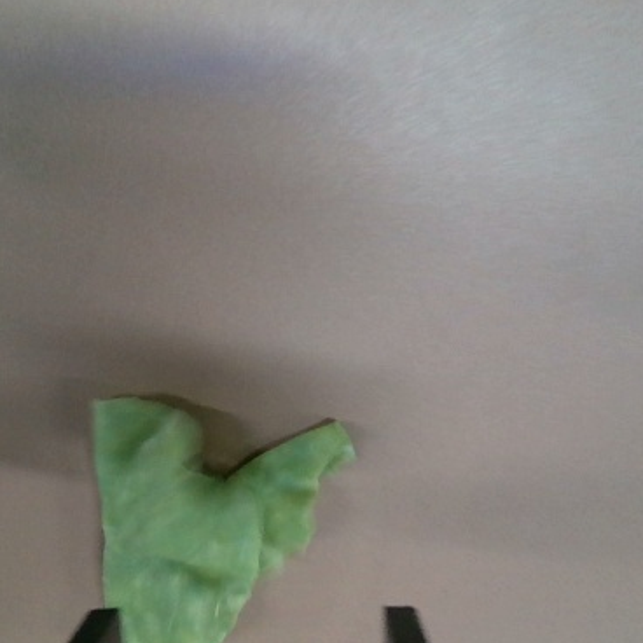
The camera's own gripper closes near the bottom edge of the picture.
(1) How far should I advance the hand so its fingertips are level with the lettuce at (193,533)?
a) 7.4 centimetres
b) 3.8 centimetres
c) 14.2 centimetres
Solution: a
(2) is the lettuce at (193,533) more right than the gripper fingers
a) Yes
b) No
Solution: b
